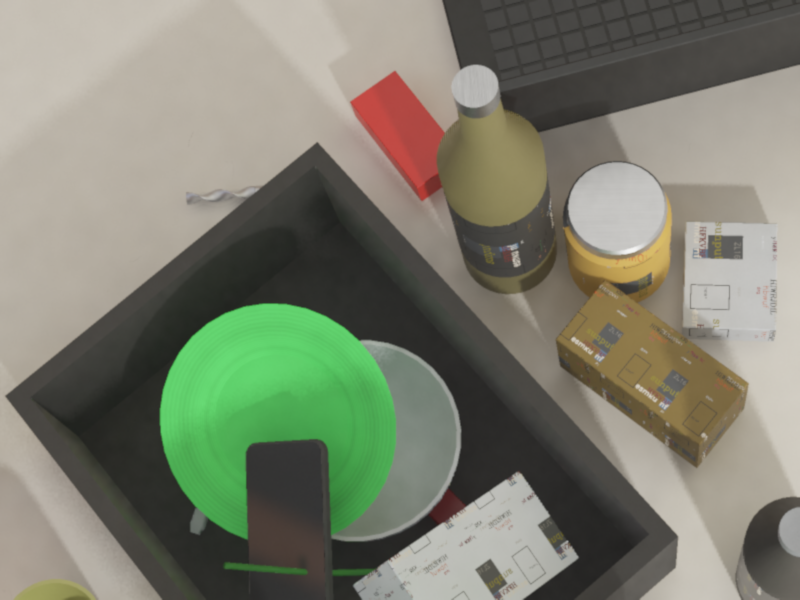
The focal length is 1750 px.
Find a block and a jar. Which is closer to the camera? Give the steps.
Block: pixel (402, 132), depth ≈ 142.0 cm
Jar: pixel (618, 230), depth ≈ 127.7 cm
Comparison: 127.7 < 142.0
Closer to the camera: jar
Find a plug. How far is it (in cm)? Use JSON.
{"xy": [198, 522], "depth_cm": 135.8}
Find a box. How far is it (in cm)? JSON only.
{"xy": [478, 553], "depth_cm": 120.4}
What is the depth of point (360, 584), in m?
1.22
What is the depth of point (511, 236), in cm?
127.7
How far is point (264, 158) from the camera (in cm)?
146.3
